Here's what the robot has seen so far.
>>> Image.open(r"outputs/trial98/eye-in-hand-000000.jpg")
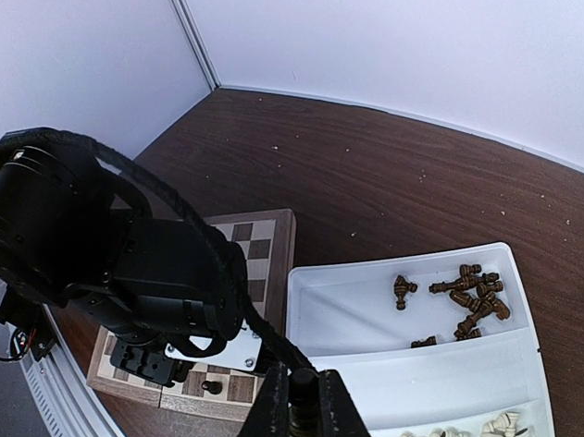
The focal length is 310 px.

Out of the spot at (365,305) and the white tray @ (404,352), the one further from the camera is the spot at (365,305).
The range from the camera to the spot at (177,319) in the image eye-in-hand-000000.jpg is 15.3 centimeters.
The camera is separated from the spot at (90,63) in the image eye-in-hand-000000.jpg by 57.3 centimeters.
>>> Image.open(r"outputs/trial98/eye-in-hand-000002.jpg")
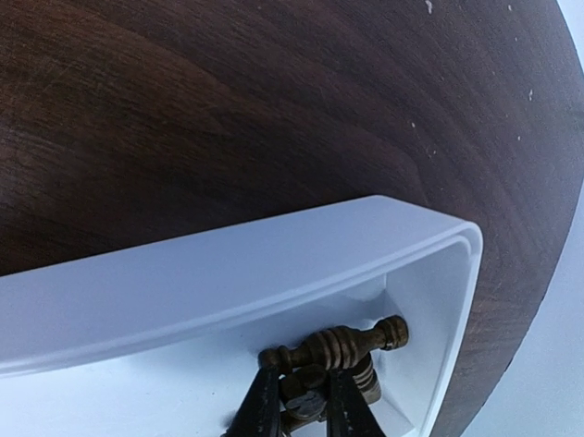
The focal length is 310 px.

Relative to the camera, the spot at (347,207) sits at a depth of 10.0 centimeters.
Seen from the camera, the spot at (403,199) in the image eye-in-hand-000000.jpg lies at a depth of 44.2 centimeters.
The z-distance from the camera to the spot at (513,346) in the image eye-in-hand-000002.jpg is 26.2 centimeters.
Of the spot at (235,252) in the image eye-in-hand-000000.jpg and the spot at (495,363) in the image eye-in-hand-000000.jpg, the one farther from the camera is the spot at (495,363) in the image eye-in-hand-000000.jpg.
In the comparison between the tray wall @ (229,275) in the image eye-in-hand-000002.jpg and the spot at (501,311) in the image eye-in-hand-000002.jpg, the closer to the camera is the tray wall @ (229,275) in the image eye-in-hand-000002.jpg.
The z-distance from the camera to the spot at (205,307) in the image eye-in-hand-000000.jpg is 14.5 centimeters.
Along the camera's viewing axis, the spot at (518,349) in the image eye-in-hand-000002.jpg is 29.9 centimeters out.
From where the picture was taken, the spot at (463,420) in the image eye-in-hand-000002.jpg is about 26.4 centimeters away.
